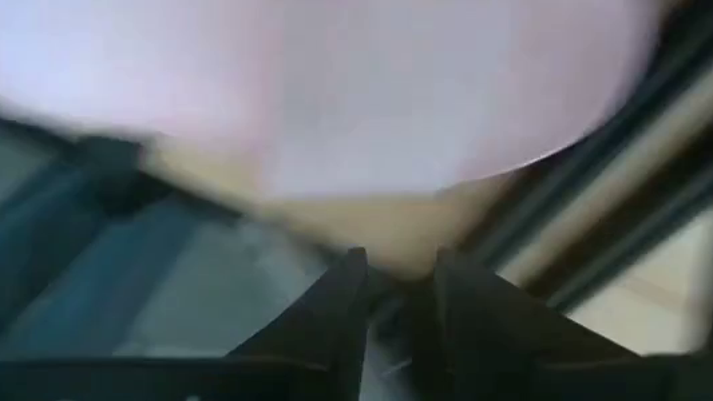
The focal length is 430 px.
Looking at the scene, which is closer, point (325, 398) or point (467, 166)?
point (325, 398)

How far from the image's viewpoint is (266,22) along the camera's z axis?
14.6cm

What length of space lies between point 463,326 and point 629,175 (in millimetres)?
163

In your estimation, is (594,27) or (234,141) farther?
(234,141)

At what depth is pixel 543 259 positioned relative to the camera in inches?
9.51

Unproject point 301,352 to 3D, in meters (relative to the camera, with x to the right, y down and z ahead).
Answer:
(-0.007, 0.020, 0.058)

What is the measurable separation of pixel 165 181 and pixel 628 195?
0.237 metres

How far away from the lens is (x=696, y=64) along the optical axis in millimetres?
163

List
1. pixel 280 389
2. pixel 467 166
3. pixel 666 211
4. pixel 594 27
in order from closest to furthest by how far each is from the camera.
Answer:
pixel 280 389, pixel 594 27, pixel 467 166, pixel 666 211

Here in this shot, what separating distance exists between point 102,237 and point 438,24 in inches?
8.66

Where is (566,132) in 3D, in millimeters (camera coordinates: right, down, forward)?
(81, -26, 163)

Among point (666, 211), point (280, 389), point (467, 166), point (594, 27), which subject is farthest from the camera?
point (666, 211)

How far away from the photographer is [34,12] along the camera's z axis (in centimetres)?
15.4

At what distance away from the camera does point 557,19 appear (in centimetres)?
13.6

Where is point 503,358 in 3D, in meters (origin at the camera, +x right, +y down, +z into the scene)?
(0.023, 0.025, 0.067)

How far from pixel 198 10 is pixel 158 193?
4.78 inches

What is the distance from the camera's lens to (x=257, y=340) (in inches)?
2.47

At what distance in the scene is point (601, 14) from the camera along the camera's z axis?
137 mm

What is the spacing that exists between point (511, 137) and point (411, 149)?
0.038 meters

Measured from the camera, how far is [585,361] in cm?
5.6

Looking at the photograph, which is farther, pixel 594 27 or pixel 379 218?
pixel 379 218

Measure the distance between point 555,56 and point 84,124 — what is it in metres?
0.191

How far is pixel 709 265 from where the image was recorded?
0.754 ft
